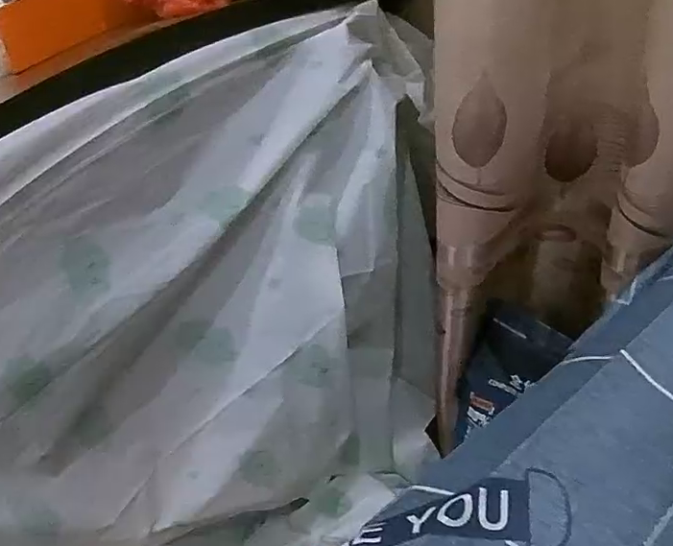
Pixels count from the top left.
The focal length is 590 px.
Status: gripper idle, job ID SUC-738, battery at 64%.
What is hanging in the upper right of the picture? It is a brown curtain with darker leaf-like shapes on it.
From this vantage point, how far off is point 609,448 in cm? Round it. 25 centimeters
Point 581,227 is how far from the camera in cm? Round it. 65 centimeters
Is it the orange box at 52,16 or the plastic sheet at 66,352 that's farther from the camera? the orange box
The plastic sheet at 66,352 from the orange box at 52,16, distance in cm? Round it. 46 centimeters
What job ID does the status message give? The job ID is SUC-738.
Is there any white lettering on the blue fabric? Yes, there is.
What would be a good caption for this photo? A pale translucent sheet with green spots drapes beside a brown curtain and blue printed fabric.
